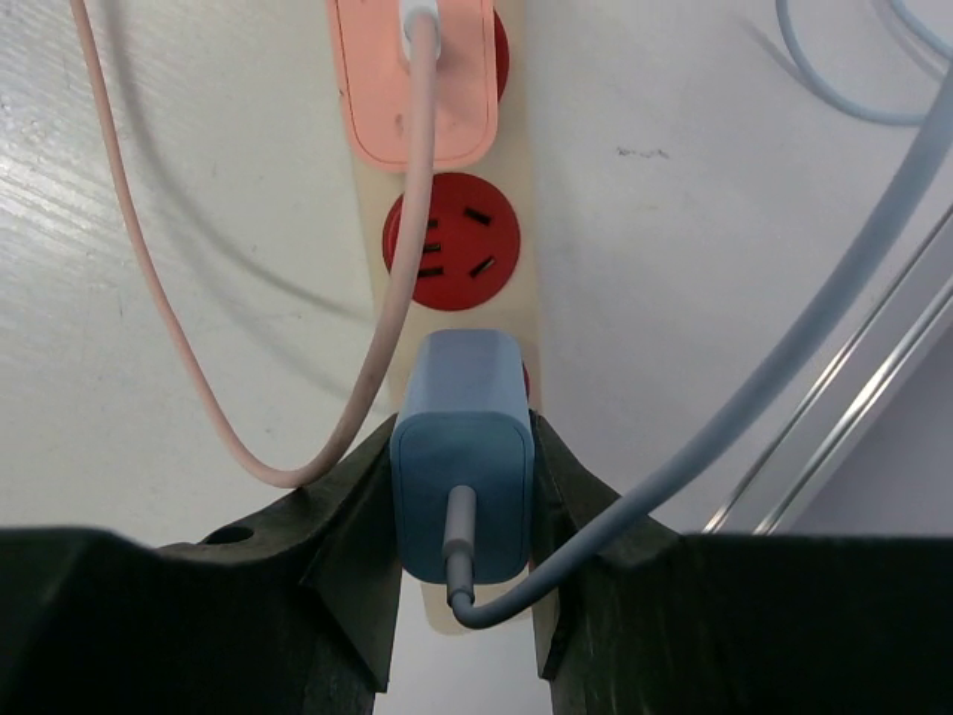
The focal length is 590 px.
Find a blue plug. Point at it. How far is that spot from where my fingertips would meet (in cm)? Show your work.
Where the fingertips would meet: pixel (467, 427), depth ≈ 14.9 cm
Blue plug: pixel (462, 432), depth ≈ 10.7 cm
Ahead = object depth − fingertip depth = 10.7 − 14.9 = -4.2 cm
Right of the fingertips ≈ 0.1 cm
Down from the fingertips ≈ -0.4 cm
Straight-line distance = √(ahead² + right² + down²) = √((-4.2)² + 0.1² + (-0.4)²) = 4.2 cm
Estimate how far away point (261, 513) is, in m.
0.079
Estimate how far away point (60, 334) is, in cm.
17.0
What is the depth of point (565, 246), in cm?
19.4
